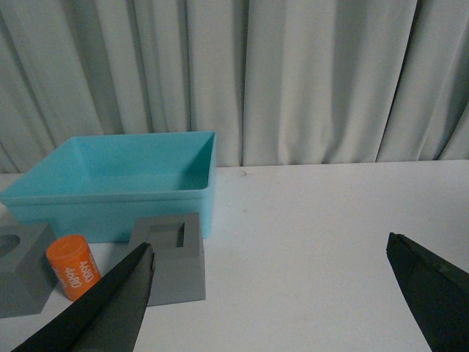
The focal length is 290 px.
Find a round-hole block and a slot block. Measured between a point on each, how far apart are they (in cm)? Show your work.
Round-hole block: at (18, 267), depth ≈ 34.3 cm
Slot block: at (172, 257), depth ≈ 34.9 cm
Difference in the image plane ≈ 18.2 cm
Depth difference = 34.9 − 34.3 = 0.6 cm
Straight-line distance = √(difference in the image plane² + depth difference²) = √(18.2² + 0.6²) = 18.2 cm
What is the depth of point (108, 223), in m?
0.47
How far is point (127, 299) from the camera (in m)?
0.08
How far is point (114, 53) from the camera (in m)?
0.55
